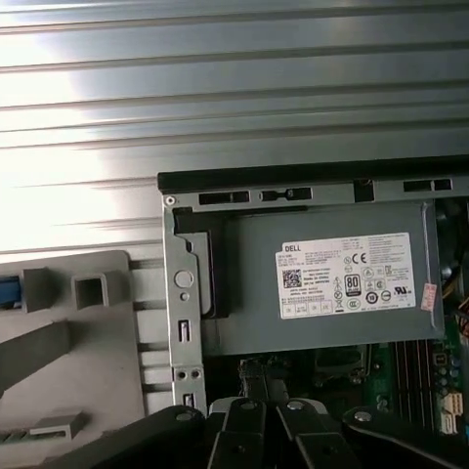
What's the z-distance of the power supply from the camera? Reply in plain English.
Estimated at 21.7 cm.

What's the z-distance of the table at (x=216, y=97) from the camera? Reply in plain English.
Estimated at 37.8 cm.

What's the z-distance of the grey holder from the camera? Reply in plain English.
Estimated at 32.7 cm.

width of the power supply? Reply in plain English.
7.8 cm

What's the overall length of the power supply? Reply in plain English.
About 12.1 cm.

